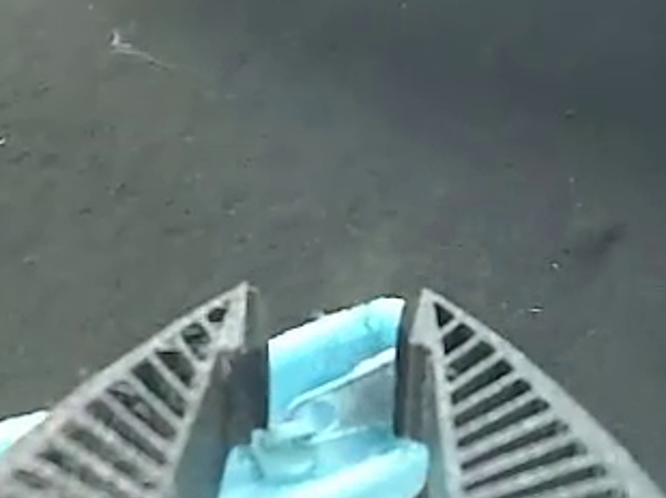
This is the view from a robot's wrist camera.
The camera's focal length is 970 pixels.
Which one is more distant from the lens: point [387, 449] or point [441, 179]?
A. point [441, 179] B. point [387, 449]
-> A
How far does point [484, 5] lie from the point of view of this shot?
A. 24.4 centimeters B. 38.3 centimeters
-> B
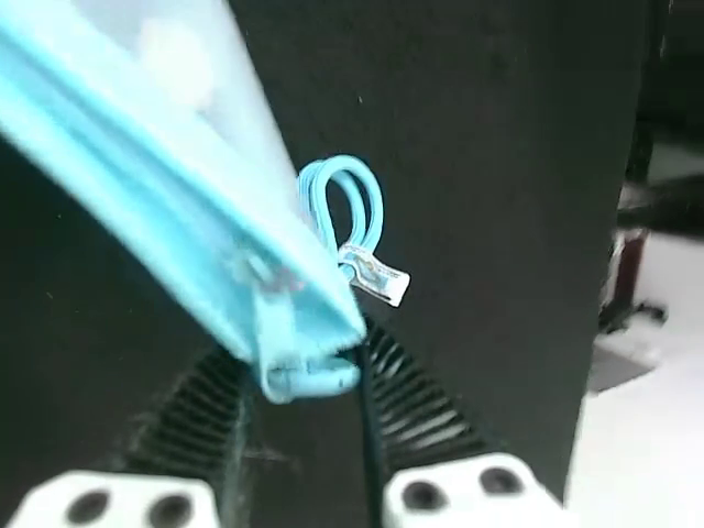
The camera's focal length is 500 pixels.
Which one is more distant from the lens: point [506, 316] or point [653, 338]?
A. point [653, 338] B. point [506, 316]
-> A
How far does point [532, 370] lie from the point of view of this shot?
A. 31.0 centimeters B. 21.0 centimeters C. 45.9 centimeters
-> C
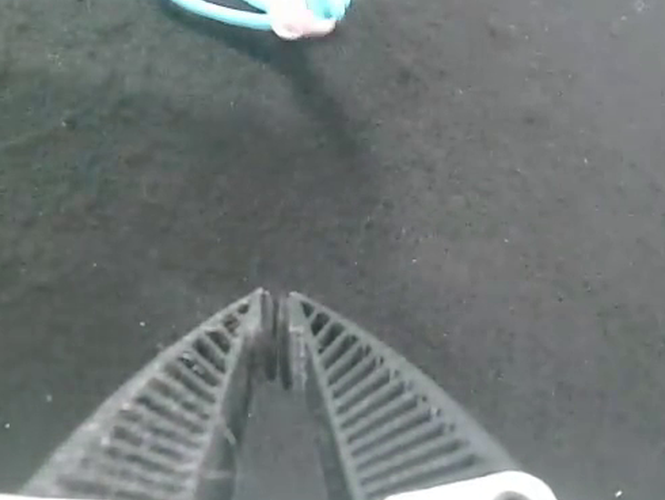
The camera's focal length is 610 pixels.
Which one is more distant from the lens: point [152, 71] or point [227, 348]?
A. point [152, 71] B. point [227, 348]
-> A
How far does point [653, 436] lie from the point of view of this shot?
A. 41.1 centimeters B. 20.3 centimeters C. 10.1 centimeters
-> B
